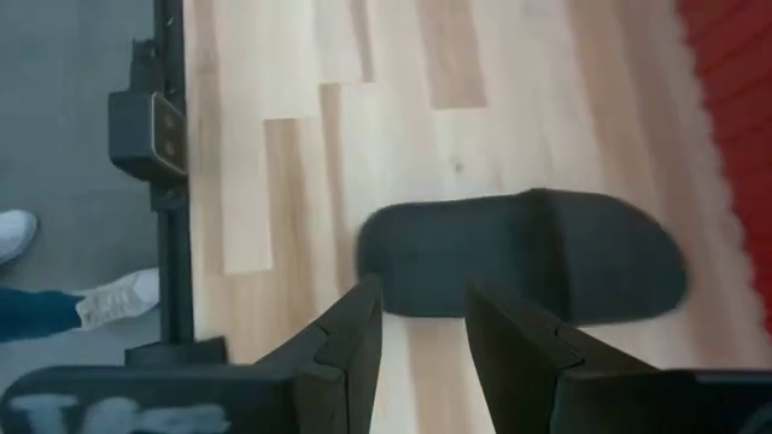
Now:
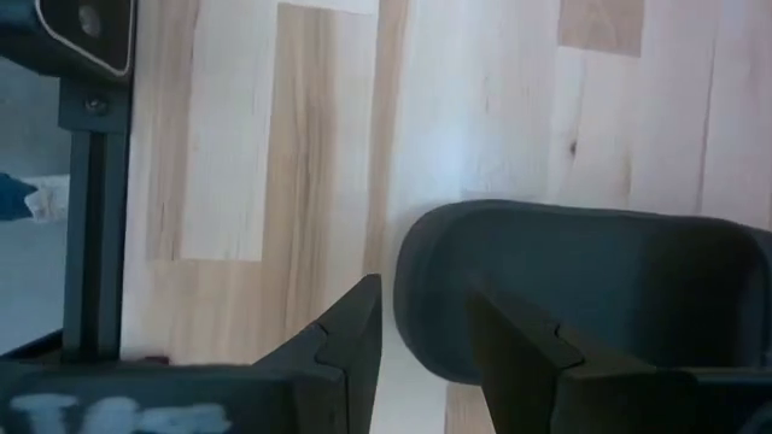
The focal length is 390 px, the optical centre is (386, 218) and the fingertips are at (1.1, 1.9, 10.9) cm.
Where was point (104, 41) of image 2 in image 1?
[176, 157]
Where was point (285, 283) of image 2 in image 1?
[289, 282]
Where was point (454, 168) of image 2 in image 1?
[382, 193]
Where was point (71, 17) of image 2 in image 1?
[164, 148]
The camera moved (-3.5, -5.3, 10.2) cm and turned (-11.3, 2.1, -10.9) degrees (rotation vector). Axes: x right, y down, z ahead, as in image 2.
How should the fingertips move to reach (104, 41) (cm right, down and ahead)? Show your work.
In image 1: (176, 157)
Lens distortion: small
With the camera's turn undone = (176, 157) rotated by (11.3, -2.1, 10.9) degrees = (167, 28)
Parallax in x = 167 − 104 = 63 px
Pixels from centre = 167 − 386 = -219 px
Depth = (focal length × move right − pixels from centre × move ahead) / parallax = (390 × (-3.5) − (-219) × 10.2) / 63 = (-1365 − (-2233.8)) / 63 = 868.8 / 63 = 13.8 cm
Right of the camera = (x − centre x) × depth / focal length = (104 − 386) × 13.8 / 390 = -10.0 cm
Down from the camera = (y − centre y) × depth / focal length = (41 − 218) × 13.8 / 390 = -6.3 cm
From the fingertips = (right, down, depth) − fingertips = (-10.0, -6.3, 13.8) − (1.1, 1.9, 10.9) = (-11.1, -8.2, 2.9) cm
Is that point where the fingertips would close? no
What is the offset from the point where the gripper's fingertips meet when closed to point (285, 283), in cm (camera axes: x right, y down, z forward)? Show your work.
In image 1: (289, 282)
Lens distortion: small
With the camera's turn undone = (289, 282) rotated by (11.3, -2.1, 10.9) degrees = (271, 184)
Parallax in y = 184 − 283 = -99 px
Pixels from centre = 184 − 218 = -34 px
Depth = (focal length × move down − pixels from centre × move ahead) / parallax = (390 × (-5.3) − (-34) × 10.2) / (-99) = (-2067 − (-346.8)) / (-99) = -1720.2 / (-99) = 17.4 cm
Right of the camera = (x − centre x) × depth / focal length = (285 − 386) × 17.4 / 390 = -4.5 cm
Down from the camera = (y − centre y) × depth / focal length = (283 − 218) × 17.4 / 390 = 2.9 cm
From the fingertips = (right, down, depth) − fingertips = (-4.5, 2.9, 17.4) − (1.1, 1.9, 10.9) = (-5.6, 1.0, 6.5) cm
Is that point where the fingertips would close? no
